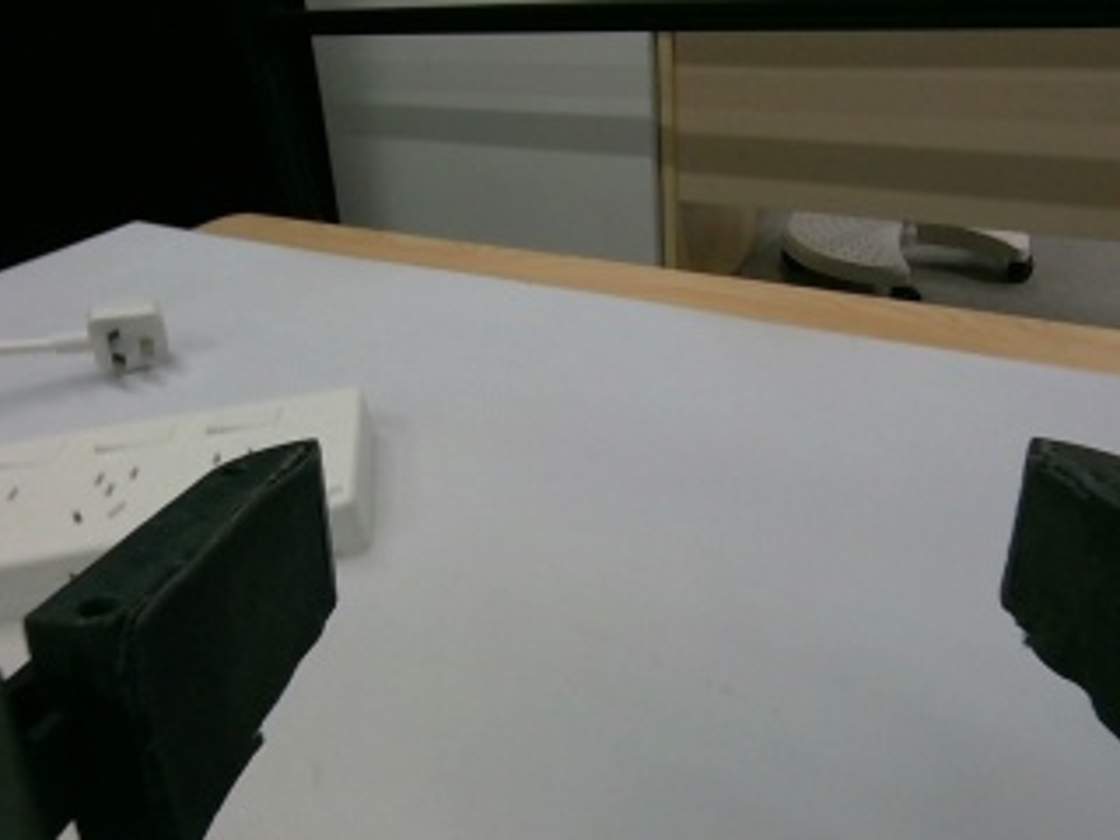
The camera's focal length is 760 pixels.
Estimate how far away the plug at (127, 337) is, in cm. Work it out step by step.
Real size ≈ 3.7 cm
Endpoints: (120, 301), (134, 369)
Size in the image = √((134 − 120)² + (369 − 301)²) = 69 px
Depth = focal length × real size / size in the image = 760 × 3.7 / 69 = 40.8 cm
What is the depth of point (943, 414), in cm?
33.7
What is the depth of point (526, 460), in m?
0.327
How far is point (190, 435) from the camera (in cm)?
31.3
